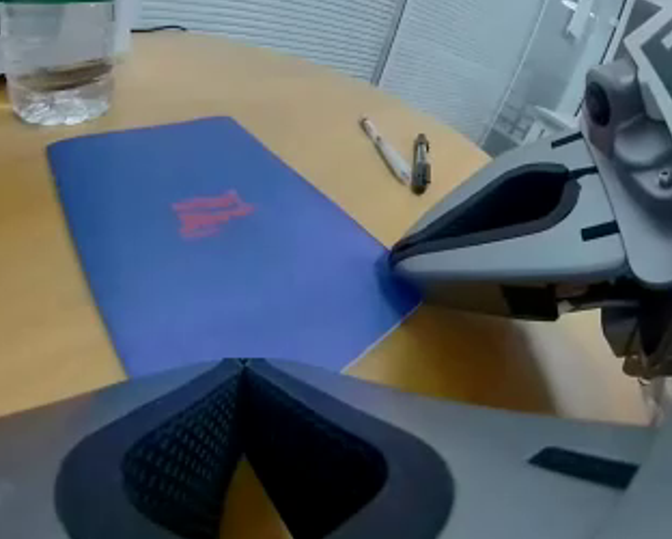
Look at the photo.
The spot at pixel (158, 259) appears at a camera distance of 5.1 inches.
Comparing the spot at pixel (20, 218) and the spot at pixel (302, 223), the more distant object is the spot at pixel (302, 223).
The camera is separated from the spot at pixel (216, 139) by 8.9 inches.
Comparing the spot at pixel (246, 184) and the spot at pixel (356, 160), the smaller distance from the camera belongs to the spot at pixel (246, 184).
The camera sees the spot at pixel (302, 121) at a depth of 12.0 inches.
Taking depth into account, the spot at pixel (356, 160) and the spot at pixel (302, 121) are 3.0 inches apart.
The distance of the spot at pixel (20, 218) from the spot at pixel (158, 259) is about 3.1 inches.
